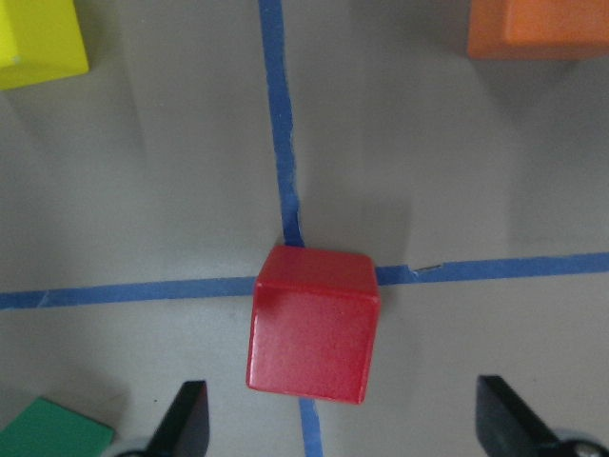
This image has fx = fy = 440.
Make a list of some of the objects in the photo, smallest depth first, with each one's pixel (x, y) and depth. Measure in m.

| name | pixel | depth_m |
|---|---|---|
| orange block | [542, 29] | 0.142 |
| yellow block | [41, 40] | 0.171 |
| red block | [315, 313] | 0.175 |
| green block | [46, 428] | 0.240 |

